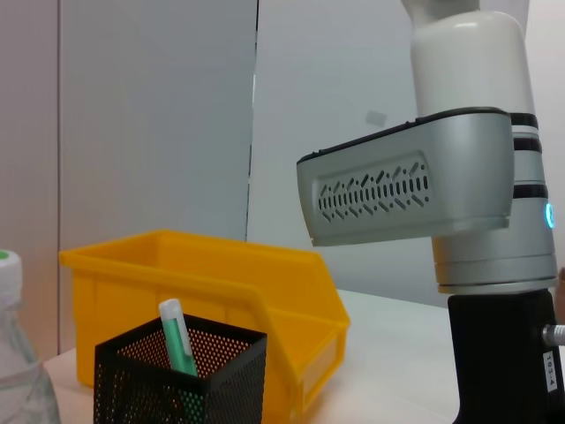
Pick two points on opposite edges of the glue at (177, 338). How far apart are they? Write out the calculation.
Real size ≈ 1.4 cm
Opposite edges: (166, 341), (188, 336)
Apparent size = √((188 - 166)² + (341 - 336)²) = 23 px
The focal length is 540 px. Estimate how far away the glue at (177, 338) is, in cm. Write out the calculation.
Depth = focal length · real size / apparent size = 540 · 1.4 / 23 = 32.9 cm
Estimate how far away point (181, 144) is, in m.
0.70
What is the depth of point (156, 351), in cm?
34.4
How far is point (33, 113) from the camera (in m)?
0.48
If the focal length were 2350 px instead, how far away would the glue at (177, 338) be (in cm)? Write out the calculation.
Depth = focal length · real size / apparent size = 2350 · 1.4 / 23 = 143.0 cm
